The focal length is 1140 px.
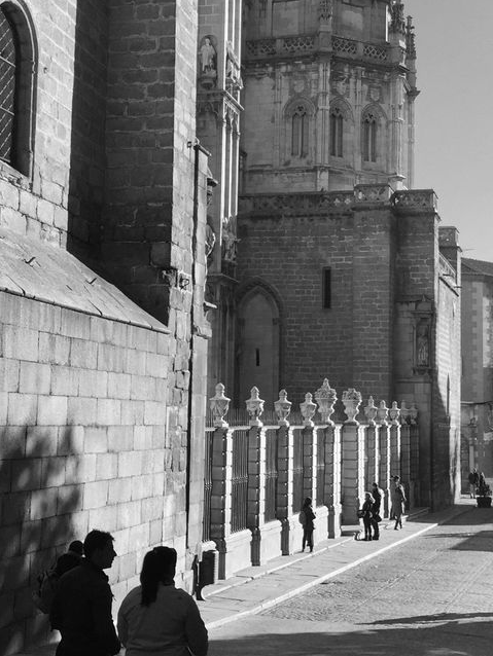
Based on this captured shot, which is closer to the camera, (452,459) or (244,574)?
(244,574)

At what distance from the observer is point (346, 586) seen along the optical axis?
19.7m

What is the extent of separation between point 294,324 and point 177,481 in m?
24.9

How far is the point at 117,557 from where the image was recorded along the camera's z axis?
1304cm

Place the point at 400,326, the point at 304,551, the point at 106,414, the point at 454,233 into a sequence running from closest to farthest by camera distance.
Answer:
the point at 106,414 < the point at 304,551 < the point at 400,326 < the point at 454,233

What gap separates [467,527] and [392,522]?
85.3 inches

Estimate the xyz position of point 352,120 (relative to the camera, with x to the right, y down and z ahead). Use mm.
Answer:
(4958, -9719, 53142)

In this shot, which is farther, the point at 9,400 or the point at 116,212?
the point at 116,212

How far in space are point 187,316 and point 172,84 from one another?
3081 mm

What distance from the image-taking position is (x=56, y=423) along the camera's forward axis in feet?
36.7

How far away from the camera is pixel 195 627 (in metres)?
5.25

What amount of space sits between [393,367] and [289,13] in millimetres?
21877

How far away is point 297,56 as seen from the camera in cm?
5225

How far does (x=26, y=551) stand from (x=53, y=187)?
182 inches

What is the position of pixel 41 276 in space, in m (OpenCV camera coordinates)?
(-2.08, -0.53, 11.49)

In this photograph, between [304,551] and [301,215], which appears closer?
[304,551]

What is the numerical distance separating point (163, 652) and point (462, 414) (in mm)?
51957

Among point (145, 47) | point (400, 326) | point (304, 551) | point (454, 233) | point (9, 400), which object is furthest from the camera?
point (454, 233)

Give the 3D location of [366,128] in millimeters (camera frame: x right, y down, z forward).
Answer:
(5712, -9514, 53920)

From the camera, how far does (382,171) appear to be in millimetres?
54428

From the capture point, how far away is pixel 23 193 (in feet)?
40.5

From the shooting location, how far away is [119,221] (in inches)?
581

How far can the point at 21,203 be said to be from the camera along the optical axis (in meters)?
12.3
